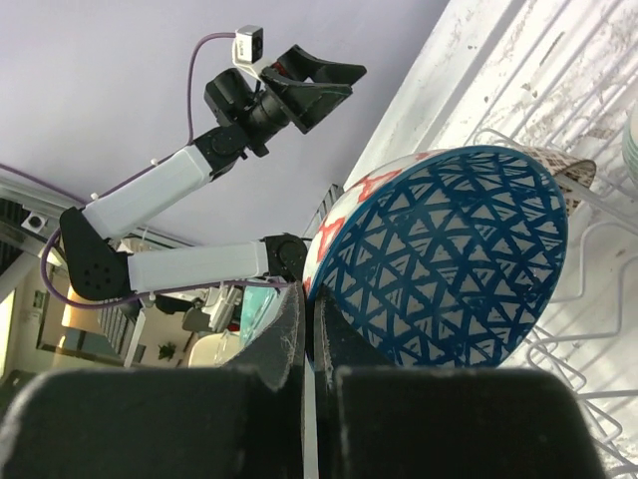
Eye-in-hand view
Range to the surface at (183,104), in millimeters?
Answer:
Estimated at 779 millimeters.
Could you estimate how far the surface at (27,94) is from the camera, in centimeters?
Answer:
Maybe 73.8 centimeters.
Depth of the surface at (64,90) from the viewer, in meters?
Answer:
I'd say 0.741 meters.
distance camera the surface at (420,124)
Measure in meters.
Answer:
Its depth is about 0.605 meters.
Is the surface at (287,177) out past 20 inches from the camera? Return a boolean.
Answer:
True
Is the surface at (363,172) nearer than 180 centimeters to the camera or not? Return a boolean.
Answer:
True
